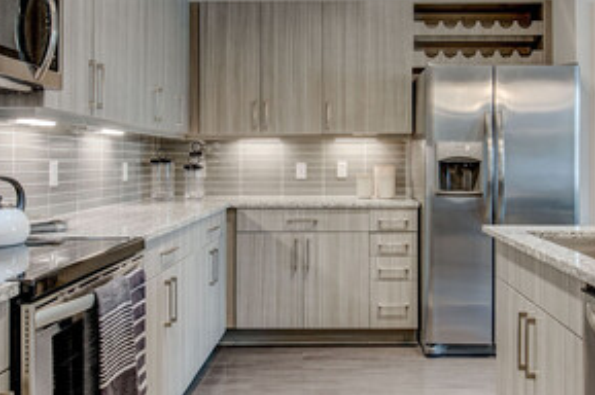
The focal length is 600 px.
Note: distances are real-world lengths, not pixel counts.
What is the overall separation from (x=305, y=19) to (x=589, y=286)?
293 cm

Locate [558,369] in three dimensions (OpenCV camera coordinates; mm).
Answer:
(727, 471, 1677)

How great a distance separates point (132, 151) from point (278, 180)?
3.47ft

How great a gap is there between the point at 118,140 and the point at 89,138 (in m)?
0.35

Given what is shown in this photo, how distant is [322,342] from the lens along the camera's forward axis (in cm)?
392

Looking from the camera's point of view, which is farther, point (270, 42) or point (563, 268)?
point (270, 42)

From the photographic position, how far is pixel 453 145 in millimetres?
3549

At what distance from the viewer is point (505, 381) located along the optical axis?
2238 mm

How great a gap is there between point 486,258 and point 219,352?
1729 mm

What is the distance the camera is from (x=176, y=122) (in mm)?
3803

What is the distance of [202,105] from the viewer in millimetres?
4065

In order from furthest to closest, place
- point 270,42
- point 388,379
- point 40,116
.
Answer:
1. point 270,42
2. point 388,379
3. point 40,116

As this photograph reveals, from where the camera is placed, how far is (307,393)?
3.10 metres

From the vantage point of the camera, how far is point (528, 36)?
3906mm

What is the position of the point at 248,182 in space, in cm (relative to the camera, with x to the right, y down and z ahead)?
(-35, -13, 437)

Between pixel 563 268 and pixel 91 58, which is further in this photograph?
pixel 91 58

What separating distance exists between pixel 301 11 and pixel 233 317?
6.71 ft

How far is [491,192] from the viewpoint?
139 inches

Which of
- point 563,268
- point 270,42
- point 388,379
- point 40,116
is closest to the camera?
point 563,268

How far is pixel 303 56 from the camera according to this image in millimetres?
3981

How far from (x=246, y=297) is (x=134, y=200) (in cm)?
93

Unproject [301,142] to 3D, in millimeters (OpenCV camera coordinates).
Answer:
(37, -406, 4326)

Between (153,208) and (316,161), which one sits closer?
(153,208)
